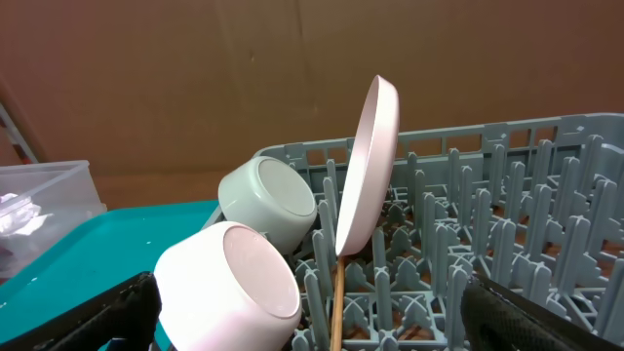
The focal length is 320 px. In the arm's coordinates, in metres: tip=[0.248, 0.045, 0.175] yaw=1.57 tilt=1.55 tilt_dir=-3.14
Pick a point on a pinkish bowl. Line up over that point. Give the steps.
Pinkish bowl: pixel (234, 283)
Going straight down, the gripper lands: below the picture
Offset right in the picture ≈ -0.059 m
Offset up in the picture ≈ 0.080 m
Picture right, in the arm's axes = (cos(yaw), sin(yaw)) = (cos(1.57), sin(1.57)) = (0.001, 1.000)
Picture up, in the arm's axes = (-sin(yaw), cos(yaw)) = (-1.000, 0.001)
Move = offset right · picture right + offset up · picture up = -0.059 · (0.001, 1.000) + 0.080 · (-1.000, 0.001) = (-0.080, -0.059) m
Goal = tip + move = (0.248, 0.045) + (-0.080, -0.059) = (0.168, -0.014) m
Distance to move = √((-0.080)² + (-0.059)²) = 0.099 m
Lined up before the move (within 0.02 m)? 0.099 ≥ 0.02, so no
